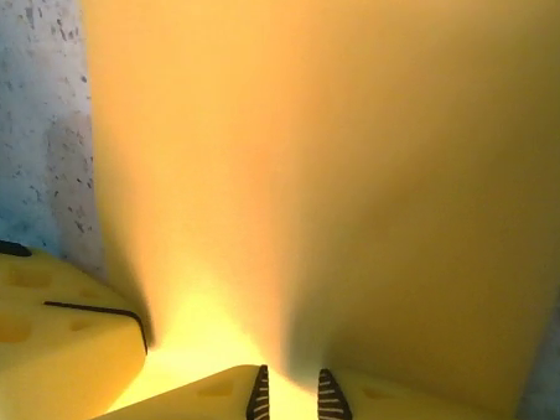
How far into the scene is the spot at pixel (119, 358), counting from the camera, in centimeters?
Depth: 11.5 centimeters.

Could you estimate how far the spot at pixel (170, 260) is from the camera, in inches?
Roughly 4.2 inches.

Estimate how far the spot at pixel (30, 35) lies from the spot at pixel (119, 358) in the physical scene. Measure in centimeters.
Best guess: 7.6 centimeters.

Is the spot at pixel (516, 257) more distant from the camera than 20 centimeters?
Nope.

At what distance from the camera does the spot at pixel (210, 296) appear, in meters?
0.103 meters.

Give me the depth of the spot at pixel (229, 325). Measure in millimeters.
It's about 103 millimeters away.

